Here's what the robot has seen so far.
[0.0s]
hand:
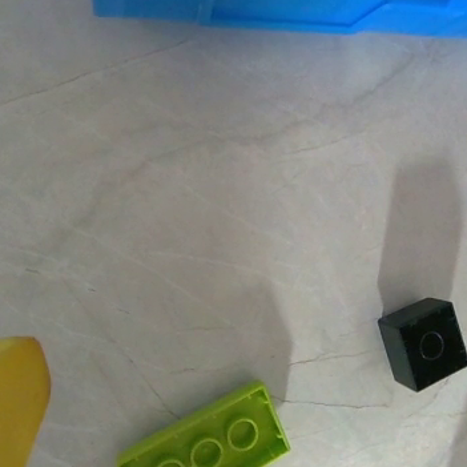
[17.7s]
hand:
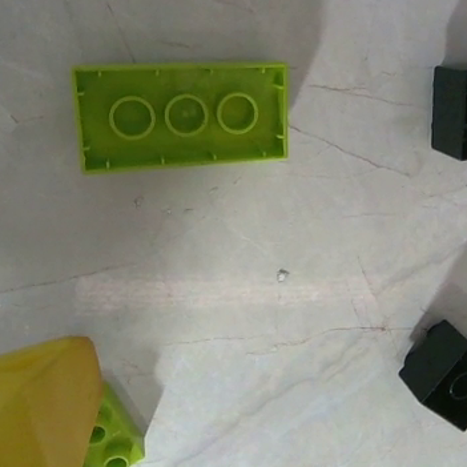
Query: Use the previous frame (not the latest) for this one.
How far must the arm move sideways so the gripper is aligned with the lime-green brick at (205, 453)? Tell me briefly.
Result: Best guess: 4 cm left.
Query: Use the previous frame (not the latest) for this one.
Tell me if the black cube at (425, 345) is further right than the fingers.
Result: Yes.
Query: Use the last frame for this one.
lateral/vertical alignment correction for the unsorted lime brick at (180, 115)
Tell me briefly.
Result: Needs 4 cm left and 2 cm up to point at the unsorted lime brick at (180, 115).
